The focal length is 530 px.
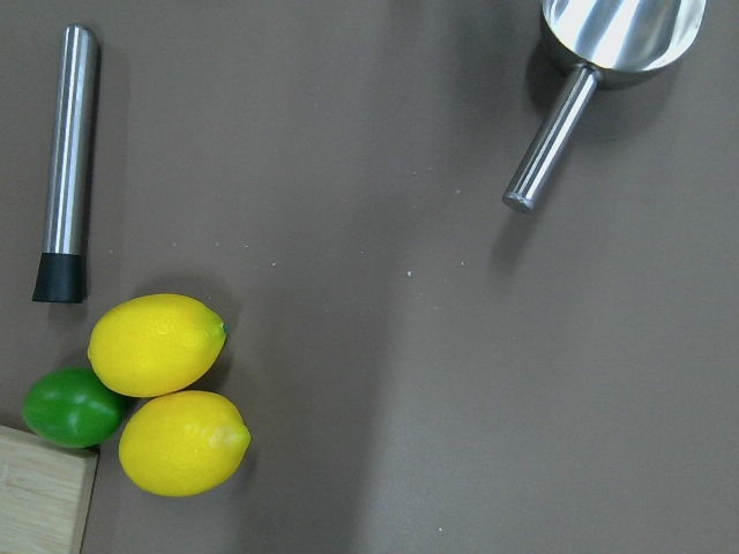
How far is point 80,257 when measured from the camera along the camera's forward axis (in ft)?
1.280

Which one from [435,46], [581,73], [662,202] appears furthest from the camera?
[435,46]

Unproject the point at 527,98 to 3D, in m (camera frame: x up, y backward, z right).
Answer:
(0.122, -0.368, 0.108)

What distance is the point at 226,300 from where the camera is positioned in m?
0.388

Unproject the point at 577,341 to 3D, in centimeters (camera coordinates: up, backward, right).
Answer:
(-4.4, -35.8, 13.9)

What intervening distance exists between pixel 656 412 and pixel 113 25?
1.577ft

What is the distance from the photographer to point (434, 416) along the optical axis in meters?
0.367

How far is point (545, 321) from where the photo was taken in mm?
361

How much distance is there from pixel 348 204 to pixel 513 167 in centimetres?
11.7

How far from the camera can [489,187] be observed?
36.9cm

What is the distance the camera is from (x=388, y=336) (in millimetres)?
373

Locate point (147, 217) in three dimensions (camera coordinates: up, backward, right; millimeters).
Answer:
(43, -398, -167)

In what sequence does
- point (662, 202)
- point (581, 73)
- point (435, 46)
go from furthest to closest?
point (435, 46), point (662, 202), point (581, 73)

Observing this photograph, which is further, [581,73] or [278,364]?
[278,364]

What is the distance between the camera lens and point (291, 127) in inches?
15.26

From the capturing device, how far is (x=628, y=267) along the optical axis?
0.355 meters

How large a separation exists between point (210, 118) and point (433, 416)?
26.9 centimetres

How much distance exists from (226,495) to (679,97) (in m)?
0.416

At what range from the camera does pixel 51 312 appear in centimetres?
40.5

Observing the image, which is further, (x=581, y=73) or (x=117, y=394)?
(x=117, y=394)

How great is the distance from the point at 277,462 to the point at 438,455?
113 millimetres

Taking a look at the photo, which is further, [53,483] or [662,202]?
[53,483]

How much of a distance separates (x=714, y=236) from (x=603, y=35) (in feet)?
0.490
